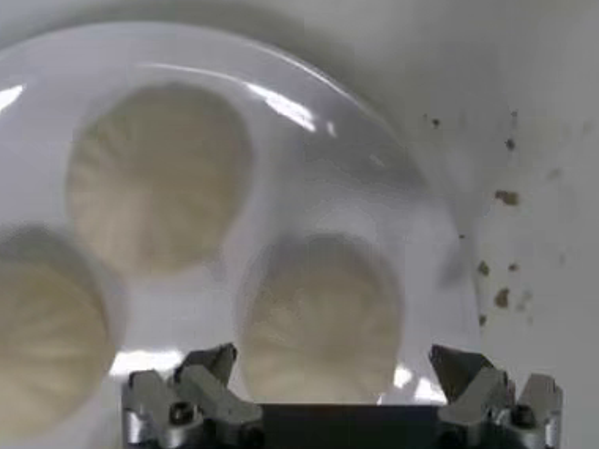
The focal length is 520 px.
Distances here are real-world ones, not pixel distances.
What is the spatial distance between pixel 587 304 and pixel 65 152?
288mm

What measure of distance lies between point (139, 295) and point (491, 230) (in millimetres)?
189

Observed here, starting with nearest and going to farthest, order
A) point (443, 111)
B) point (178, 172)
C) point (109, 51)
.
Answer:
1. point (109, 51)
2. point (178, 172)
3. point (443, 111)

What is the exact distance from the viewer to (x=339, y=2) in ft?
0.89

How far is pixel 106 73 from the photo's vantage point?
0.23m

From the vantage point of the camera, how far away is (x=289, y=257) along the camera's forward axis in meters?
0.27

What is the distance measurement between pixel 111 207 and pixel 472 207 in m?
0.19

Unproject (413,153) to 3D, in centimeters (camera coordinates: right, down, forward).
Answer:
(6.1, -3.8, 27.6)

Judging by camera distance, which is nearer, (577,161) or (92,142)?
(92,142)

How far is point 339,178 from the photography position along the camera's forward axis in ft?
0.85

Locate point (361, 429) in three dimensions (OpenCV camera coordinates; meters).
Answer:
(0.018, 0.061, 0.151)

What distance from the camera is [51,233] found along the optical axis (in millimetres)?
250

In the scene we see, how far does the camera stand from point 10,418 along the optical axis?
9.35 inches

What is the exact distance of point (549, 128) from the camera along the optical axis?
0.28 m

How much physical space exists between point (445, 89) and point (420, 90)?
14mm

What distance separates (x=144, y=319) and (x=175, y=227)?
0.05 meters

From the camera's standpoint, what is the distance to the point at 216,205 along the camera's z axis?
25.9 centimetres

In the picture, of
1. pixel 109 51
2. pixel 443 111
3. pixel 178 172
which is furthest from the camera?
pixel 443 111

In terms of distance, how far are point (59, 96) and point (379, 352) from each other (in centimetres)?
19.5

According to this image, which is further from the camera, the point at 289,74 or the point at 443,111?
the point at 443,111

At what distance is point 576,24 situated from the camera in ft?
0.93

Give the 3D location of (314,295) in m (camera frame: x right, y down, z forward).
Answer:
(0.008, 0.036, 0.260)
